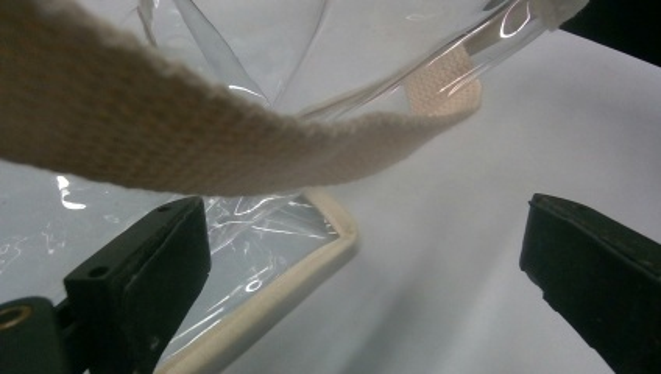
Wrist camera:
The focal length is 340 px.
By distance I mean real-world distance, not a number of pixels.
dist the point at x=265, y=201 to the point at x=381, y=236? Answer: ~0.06 m
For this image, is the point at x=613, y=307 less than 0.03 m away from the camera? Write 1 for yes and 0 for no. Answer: 0
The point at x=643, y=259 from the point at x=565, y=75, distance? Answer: ~0.41 m
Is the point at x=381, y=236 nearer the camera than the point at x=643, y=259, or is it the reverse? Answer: The point at x=643, y=259
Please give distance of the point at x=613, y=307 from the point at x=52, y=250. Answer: ~0.19 m
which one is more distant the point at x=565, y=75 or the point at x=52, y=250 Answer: The point at x=565, y=75
